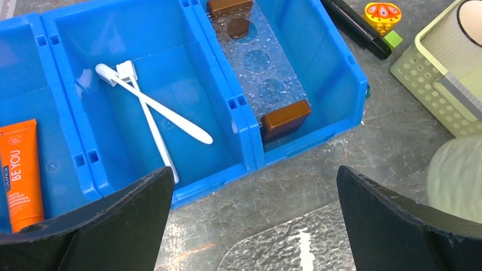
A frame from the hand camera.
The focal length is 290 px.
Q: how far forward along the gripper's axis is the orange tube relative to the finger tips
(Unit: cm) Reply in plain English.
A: Roughly 9.6 centimeters.
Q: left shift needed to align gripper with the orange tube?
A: Yes
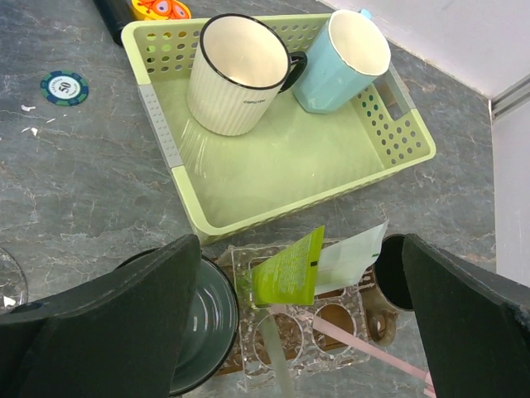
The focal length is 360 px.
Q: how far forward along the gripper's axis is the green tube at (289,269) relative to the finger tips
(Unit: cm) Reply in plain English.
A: Roughly 2.7 centimeters.
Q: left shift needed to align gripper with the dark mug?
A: No
